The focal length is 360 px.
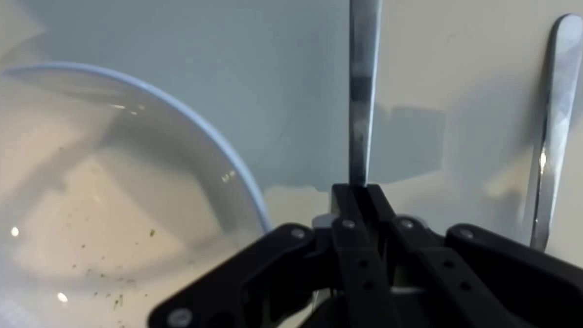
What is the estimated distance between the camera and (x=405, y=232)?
121mm

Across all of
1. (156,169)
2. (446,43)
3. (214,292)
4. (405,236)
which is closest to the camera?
(214,292)

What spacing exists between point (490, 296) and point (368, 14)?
0.370 feet

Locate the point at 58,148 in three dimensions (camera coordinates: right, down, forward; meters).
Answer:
(-0.128, -0.008, 0.197)

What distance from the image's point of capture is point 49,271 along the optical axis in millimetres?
213

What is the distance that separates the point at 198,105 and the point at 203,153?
0.027 meters

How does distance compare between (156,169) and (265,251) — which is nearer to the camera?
(265,251)

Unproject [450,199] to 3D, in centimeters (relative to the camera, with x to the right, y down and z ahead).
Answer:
(8.4, 1.9, 19.1)

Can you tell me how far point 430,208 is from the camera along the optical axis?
0.193 metres

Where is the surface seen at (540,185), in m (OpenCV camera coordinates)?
(0.127, 0.011, 0.184)

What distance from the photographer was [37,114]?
0.623 ft

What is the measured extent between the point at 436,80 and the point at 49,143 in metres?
0.207

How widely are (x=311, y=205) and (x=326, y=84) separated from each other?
6.6cm

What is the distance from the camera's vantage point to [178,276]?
0.682 ft

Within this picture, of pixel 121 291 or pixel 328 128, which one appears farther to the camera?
pixel 121 291

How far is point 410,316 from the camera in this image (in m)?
0.086

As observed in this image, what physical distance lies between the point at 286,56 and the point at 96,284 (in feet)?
0.568

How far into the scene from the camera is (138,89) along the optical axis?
192mm

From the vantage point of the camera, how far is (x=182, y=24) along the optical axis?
0.609 feet

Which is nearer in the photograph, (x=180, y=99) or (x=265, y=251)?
(x=265, y=251)

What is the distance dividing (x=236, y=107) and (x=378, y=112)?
7.4 cm

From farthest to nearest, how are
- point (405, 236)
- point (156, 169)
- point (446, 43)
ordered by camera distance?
point (156, 169) → point (446, 43) → point (405, 236)

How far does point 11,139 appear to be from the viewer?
0.630ft
